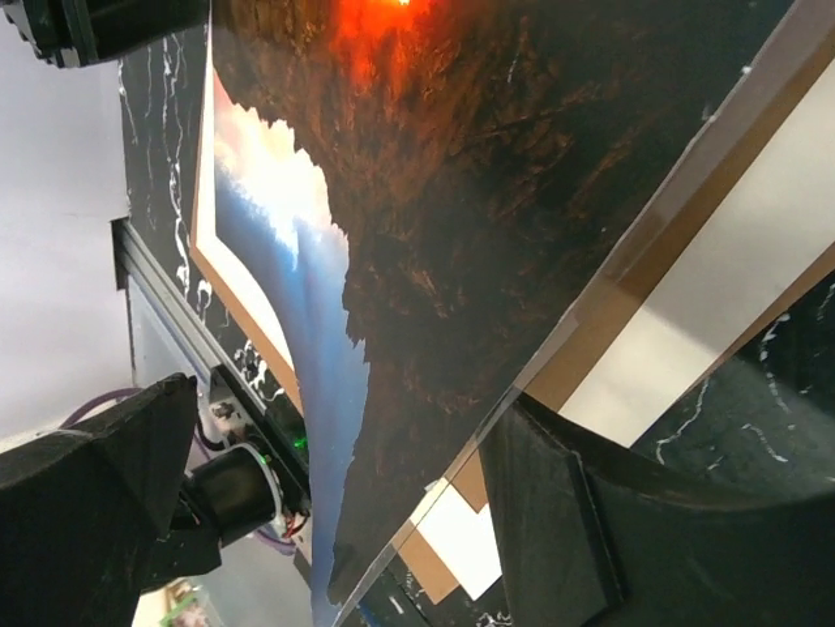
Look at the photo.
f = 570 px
hmm, the white strip at <834, 157>... left of my hand or right?
Answer: right
What forward advance puts the fingertips level with the white strip at <834, 157> in mm? Leave out the unit.
Answer: 25
